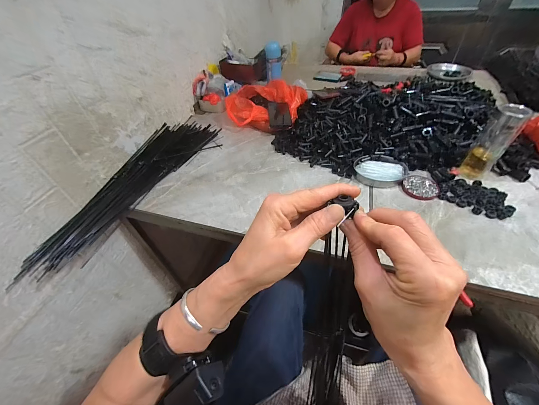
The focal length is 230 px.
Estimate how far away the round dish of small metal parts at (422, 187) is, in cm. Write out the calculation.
Endpoints: (401, 183), (439, 192)
Real size ≈ 9.8 cm
Size in pixels = √((439 - 401)² + (192 - 183)²) = 39 px
Distance from the camera = focal length · real size / size in pixels = 230 · 9.8 / 39 = 57.8 cm
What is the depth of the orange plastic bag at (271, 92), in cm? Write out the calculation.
Endpoints: (225, 111), (307, 97)
Real size ≈ 31.1 cm
Size in pixels = √((307 - 225)² + (111 - 97)²) = 83 px
Distance from the camera = focal length · real size / size in pixels = 230 · 31.1 / 83 = 86.2 cm
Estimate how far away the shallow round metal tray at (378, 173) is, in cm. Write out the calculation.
Endpoints: (354, 171), (408, 171)
Real size ≈ 14.6 cm
Size in pixels = 408 - 354 = 54 px
Distance from the camera = focal length · real size / size in pixels = 230 · 14.6 / 54 = 62.2 cm
